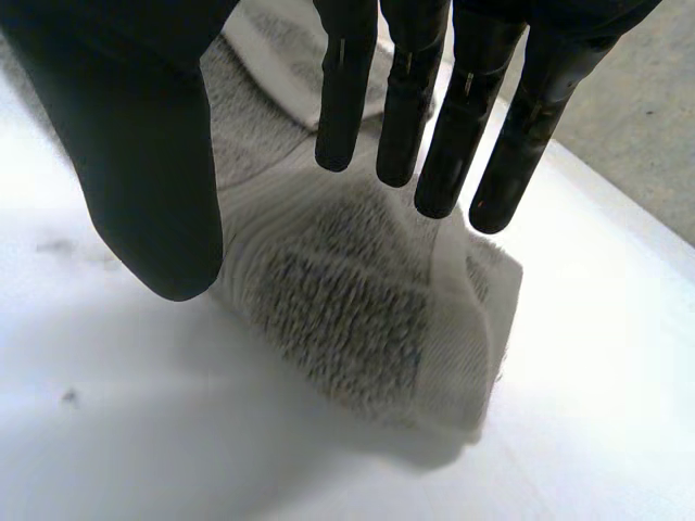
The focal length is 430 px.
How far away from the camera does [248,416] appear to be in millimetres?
127

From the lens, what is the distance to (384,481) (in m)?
0.13

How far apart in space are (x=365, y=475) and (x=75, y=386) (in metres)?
0.09

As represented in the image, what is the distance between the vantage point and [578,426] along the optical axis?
7.43 inches

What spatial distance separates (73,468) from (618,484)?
7.69 inches

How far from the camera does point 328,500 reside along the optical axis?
119 millimetres

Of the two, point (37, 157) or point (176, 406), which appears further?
point (37, 157)

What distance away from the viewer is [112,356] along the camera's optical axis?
0.12 meters

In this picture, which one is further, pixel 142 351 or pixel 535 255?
pixel 535 255

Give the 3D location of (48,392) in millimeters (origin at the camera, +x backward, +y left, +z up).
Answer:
(-110, 77, -35)

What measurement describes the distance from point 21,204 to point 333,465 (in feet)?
0.45

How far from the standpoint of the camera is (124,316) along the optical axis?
134 millimetres

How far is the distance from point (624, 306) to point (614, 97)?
461mm

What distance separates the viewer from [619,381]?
229mm

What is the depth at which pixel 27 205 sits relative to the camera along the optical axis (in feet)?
0.48

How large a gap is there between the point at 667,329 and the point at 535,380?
7.28 inches

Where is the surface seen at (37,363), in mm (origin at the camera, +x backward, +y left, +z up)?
(-114, 83, -29)

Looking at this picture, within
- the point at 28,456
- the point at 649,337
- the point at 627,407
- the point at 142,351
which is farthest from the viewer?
the point at 649,337

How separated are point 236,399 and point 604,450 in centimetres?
16.1

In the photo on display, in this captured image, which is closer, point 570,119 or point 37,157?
point 37,157

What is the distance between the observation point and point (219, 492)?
0.360 feet

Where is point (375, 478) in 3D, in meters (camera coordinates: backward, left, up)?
(-0.130, -0.010, -0.068)

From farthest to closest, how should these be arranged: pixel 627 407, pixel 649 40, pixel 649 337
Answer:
pixel 649 40
pixel 649 337
pixel 627 407
